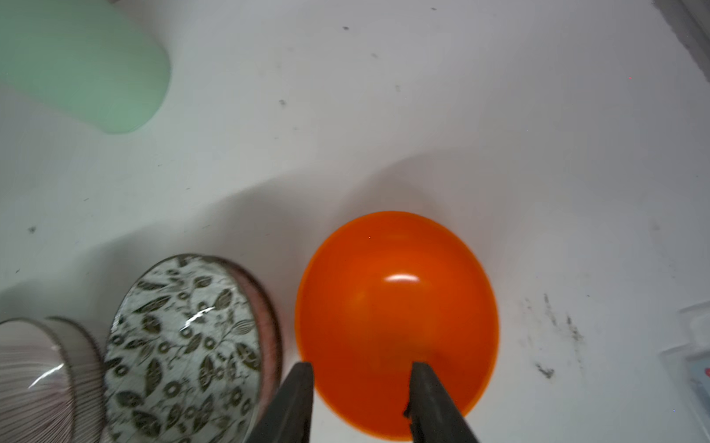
The range from the camera to the point at (x=436, y=333) is 19 cm.
Between the point at (x=573, y=323) and the point at (x=97, y=35), the one that lies farther from the camera is the point at (x=97, y=35).
Of the point at (x=522, y=159) and the point at (x=268, y=102), the one farther from the camera is the point at (x=268, y=102).
The range from the camera to the point at (x=318, y=228) is 24 cm.
